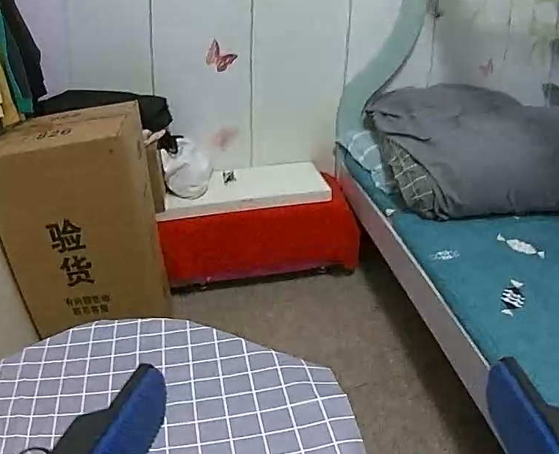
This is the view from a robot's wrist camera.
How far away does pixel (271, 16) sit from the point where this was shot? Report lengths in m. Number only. 1.68
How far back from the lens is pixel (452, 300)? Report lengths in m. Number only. 1.12
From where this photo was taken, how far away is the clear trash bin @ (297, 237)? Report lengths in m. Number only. Can't see any clear trash bin
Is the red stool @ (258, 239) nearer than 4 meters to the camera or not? Yes
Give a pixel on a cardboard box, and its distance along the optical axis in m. (86, 217), 1.18 meters
